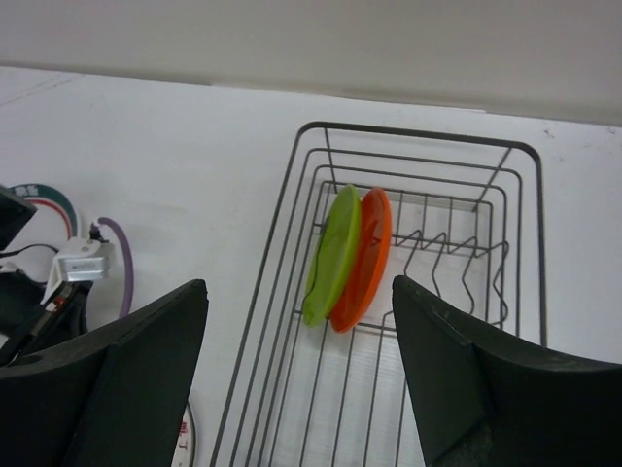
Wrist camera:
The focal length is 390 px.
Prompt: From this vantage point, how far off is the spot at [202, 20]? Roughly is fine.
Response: 51 cm.

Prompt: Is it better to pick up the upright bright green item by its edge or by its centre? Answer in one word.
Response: Edge

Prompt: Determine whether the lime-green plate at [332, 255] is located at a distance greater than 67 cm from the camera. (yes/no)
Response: No.

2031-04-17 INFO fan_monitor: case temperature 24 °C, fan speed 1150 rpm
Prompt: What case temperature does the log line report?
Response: 24 °C

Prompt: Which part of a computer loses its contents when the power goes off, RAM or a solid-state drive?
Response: RAM

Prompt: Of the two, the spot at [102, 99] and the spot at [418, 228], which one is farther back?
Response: The spot at [102, 99].

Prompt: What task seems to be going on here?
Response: Putting plates in a dish rack

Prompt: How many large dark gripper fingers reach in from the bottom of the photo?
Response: There are two large dark gripper fingers.

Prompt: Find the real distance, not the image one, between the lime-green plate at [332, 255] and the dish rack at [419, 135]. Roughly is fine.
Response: 16 cm.

